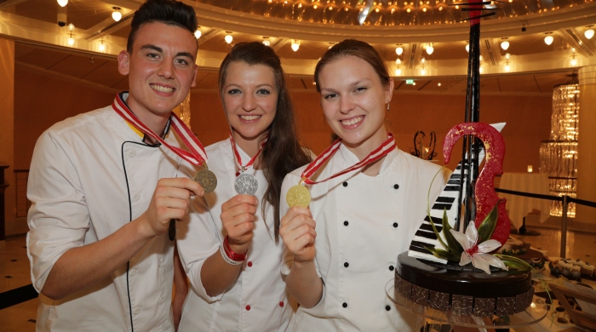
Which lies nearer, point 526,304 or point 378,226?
point 526,304

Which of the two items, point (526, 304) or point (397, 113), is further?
point (397, 113)

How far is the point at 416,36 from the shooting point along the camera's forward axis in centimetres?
995

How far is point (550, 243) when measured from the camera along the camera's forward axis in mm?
8953

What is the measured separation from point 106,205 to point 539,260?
15.9 feet

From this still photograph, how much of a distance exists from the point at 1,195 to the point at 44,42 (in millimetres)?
3364

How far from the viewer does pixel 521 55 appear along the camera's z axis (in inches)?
434

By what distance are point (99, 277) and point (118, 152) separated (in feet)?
1.80

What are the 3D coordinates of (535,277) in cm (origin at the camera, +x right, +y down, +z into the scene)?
(84, 40, 155)

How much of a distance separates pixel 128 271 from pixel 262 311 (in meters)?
0.66

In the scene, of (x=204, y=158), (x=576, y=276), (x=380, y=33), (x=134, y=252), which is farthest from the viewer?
(x=380, y=33)

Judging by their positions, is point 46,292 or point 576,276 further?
point 576,276

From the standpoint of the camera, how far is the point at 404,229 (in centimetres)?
181

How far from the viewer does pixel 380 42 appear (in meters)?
10.2

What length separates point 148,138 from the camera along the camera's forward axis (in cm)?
202

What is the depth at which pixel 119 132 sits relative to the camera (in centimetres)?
194

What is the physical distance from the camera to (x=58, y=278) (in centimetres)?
162

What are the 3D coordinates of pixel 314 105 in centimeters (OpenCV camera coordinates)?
(64, -235, 1683)

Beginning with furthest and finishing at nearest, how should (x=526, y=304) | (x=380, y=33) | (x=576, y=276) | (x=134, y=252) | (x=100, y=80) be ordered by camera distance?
1. (x=100, y=80)
2. (x=380, y=33)
3. (x=576, y=276)
4. (x=134, y=252)
5. (x=526, y=304)

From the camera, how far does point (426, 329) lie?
1720 mm

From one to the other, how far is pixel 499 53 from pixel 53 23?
1008 cm

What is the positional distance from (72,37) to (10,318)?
642cm

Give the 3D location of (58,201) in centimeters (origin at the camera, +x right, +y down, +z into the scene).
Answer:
(-93, 14, 170)
